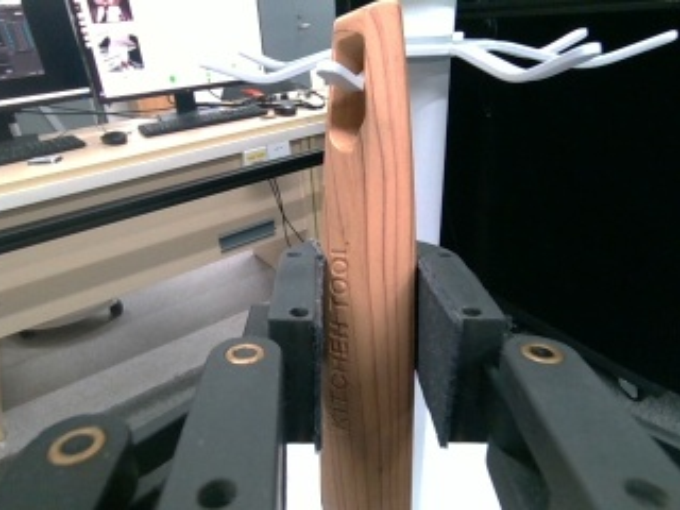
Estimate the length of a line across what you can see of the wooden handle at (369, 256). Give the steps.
True span ≈ 1.8 cm
Opposite edges: (326, 256), (415, 256)
Span in pixels = 415 − 326 = 89 px
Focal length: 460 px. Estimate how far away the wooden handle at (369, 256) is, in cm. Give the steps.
Depth = focal length × true span / span in pixels = 460 × 1.8 / 89 = 9.3 cm
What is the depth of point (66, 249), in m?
1.330
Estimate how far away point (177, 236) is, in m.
1.506
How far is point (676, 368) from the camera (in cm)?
105.0
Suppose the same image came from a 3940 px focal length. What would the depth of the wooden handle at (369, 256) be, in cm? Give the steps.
Depth = focal length × true span / span in pixels = 3940 × 1.8 / 89 = 79.7 cm
